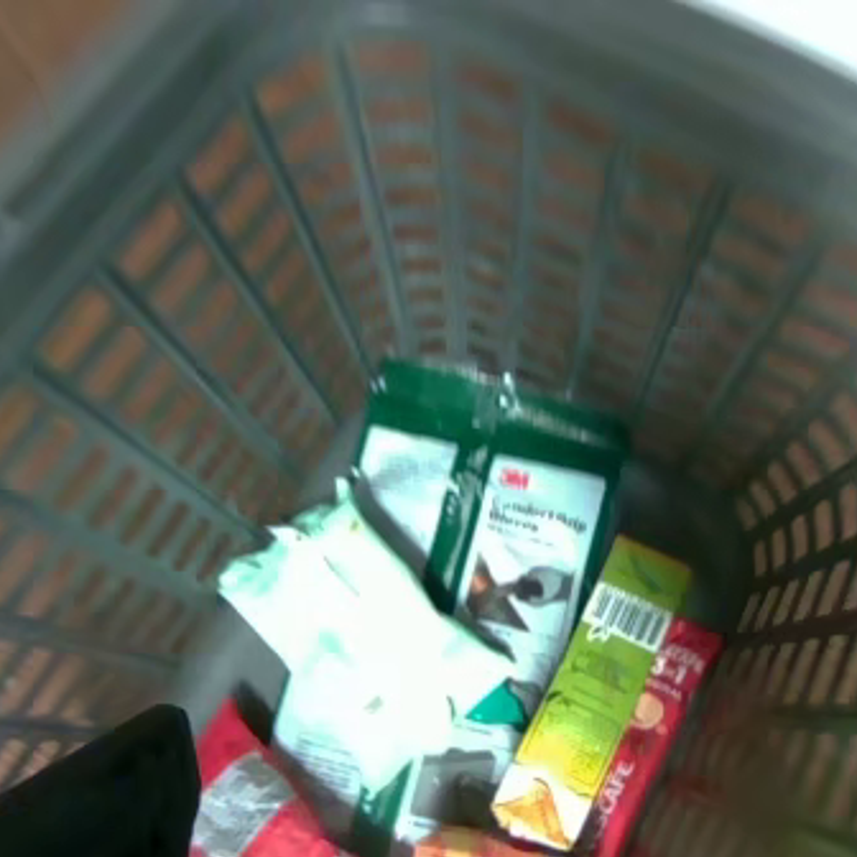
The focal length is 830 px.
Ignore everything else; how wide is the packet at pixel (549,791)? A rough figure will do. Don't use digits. Four centimetres
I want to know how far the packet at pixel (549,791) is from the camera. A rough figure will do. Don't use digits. Thirty-five centimetres
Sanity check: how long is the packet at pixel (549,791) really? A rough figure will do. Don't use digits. Fourteen centimetres
